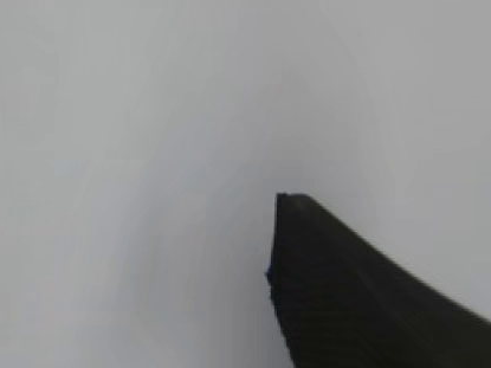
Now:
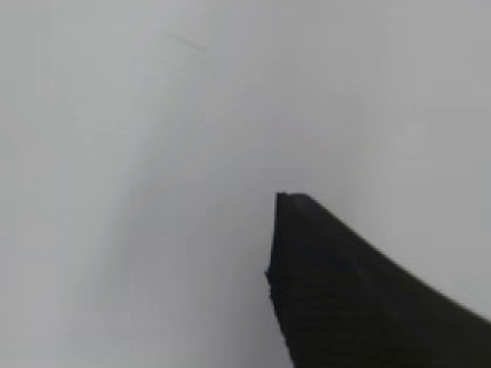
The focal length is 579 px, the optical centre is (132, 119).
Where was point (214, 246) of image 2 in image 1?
[219, 169]
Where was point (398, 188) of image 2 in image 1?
[390, 83]
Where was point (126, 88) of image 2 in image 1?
[106, 39]
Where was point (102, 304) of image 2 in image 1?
[118, 243]
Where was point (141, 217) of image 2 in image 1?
[142, 155]
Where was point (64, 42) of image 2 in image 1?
[39, 8]
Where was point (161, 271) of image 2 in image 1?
[171, 202]
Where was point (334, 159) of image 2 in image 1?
[322, 68]
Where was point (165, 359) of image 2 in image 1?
[189, 283]
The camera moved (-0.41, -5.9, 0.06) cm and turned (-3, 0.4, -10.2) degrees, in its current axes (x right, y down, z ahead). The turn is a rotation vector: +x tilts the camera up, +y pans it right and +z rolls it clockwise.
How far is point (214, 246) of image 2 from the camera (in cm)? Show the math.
In image 1: (219, 169)
Lens distortion: small
With the camera's turn undone = (219, 169) rotated by (3, -0.4, 10.2) degrees = (207, 153)
Shift in y = 153 − 246 = -93 px
Pixels from centre = 153 − 119 = 34 px
Depth = (focal length × move down − pixels from centre × move ahead) ÷ shift = (579 × (-5.9) − 34 × 0.06) ÷ (-93) = (-3416.1 − 2.04) ÷ (-93) = -3418.14 ÷ (-93) = 36.8 cm
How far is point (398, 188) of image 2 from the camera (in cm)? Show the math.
In image 1: (390, 83)
Lens distortion: small
With the camera's turn undone = (390, 83) rotated by (3, -0.4, 10.2) degrees = (391, 99)
Shift in y = 99 − 188 = -89 px
Pixels from centre = 99 − 119 = -20 px
Depth = (focal length × move down − pixels from centre × move ahead) ÷ shift = (579 × (-5.9) − (-20) × 0.06) ÷ (-89) = (-3416.1 − (-1.2)) ÷ (-89) = -3414.9 ÷ (-89) = 38.4 cm
